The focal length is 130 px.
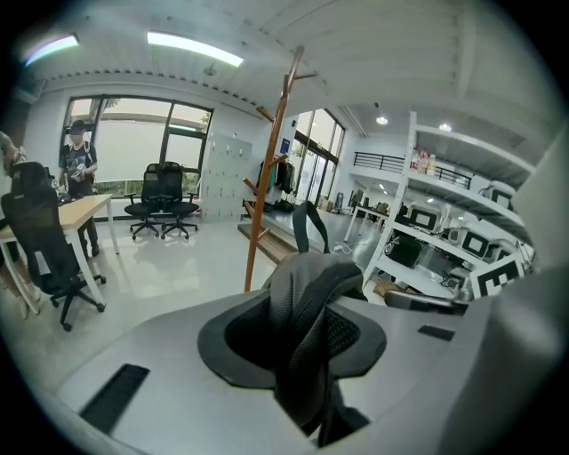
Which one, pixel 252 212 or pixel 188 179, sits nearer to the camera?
pixel 252 212

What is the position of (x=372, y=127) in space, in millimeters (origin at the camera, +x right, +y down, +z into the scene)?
(4054, -4657, 4844)

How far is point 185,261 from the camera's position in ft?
4.619

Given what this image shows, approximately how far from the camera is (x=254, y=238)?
560 millimetres

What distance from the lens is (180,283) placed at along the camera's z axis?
110.3cm

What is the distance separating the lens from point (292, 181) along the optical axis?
3.662 m

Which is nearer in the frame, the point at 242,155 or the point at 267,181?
the point at 267,181

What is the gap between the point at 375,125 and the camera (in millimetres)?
4621

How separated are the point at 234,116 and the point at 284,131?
149.5 centimetres

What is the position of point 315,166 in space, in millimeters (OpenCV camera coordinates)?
(1123, -2373, 5045)

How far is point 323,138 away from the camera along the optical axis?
15.736ft

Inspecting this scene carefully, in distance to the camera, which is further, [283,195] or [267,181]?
[283,195]

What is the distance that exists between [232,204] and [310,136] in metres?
3.817

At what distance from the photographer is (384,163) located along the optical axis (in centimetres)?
514.8

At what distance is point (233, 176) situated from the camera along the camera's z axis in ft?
8.777

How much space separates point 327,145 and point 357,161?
219.1 centimetres

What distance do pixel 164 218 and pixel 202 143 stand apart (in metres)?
1.883

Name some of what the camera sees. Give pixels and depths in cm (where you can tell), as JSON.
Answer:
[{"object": "rack", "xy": [265, 178], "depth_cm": 48.1}, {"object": "padded mesh shoulder strap", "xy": [307, 294]}, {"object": "person", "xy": [78, 164]}]
